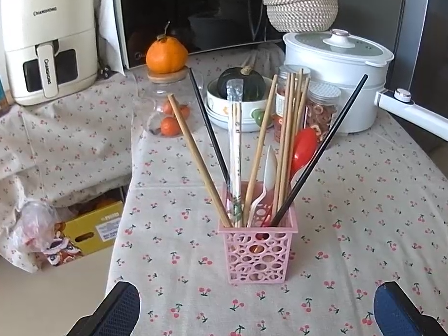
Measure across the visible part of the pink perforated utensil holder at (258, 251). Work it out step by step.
Physical span ≈ 7.4 cm
Edges: (226, 259), (291, 243)
Apparent span = √((291 - 226)² + (259 - 243)²) = 67 px
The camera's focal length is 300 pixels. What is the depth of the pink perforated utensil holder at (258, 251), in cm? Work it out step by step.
Depth = focal length × physical span / apparent span = 300 × 7.4 / 67 = 33.1 cm
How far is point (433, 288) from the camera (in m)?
0.346
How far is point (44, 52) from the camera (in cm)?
43.1
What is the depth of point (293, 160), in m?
0.315
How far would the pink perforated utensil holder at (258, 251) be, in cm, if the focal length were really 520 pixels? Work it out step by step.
Depth = focal length × physical span / apparent span = 520 × 7.4 / 67 = 57.4 cm
